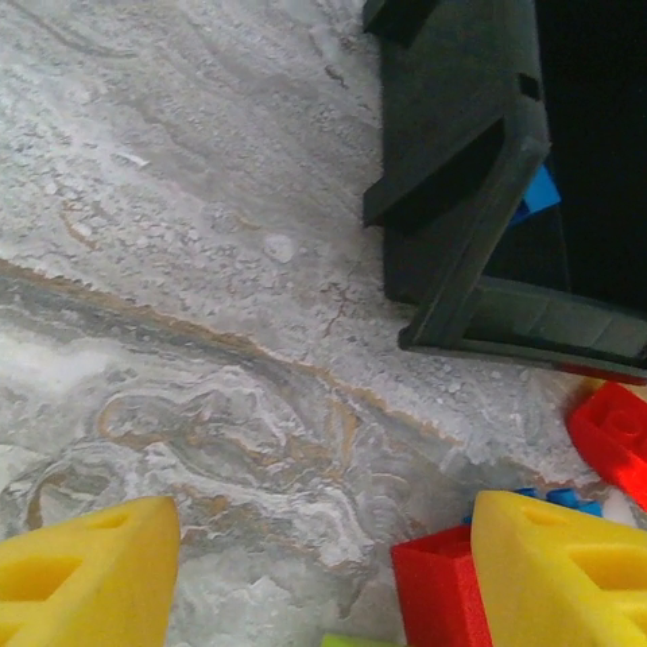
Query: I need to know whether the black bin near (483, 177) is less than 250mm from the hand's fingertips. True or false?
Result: true
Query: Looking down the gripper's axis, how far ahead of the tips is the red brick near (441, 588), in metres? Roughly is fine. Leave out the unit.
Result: 0.03
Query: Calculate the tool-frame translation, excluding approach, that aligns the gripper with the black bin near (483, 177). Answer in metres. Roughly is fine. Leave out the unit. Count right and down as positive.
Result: (0.04, -0.05)
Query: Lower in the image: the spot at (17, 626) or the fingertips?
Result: the spot at (17, 626)
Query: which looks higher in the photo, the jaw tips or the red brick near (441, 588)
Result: the jaw tips
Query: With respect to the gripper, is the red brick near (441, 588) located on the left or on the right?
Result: right
